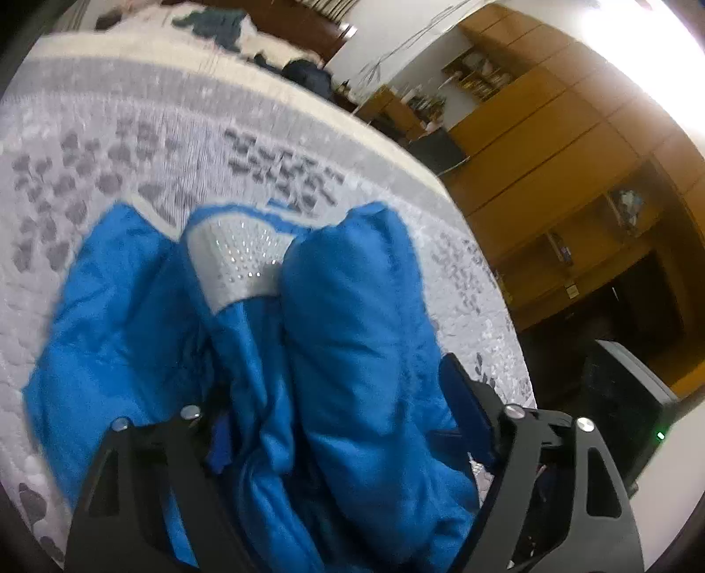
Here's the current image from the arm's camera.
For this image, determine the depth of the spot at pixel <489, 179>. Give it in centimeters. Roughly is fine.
Estimated at 164 centimetres.
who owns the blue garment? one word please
unknown
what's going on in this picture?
a gripper is over a crumpled blue garment with a grey patch, lying on a grey leaf-patterned sheet, with wooden cabinets in the background.
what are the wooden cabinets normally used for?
storing things
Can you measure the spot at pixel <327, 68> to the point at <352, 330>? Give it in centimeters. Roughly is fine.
They're about 300 centimetres apart.
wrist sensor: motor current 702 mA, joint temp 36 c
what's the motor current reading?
702 mA
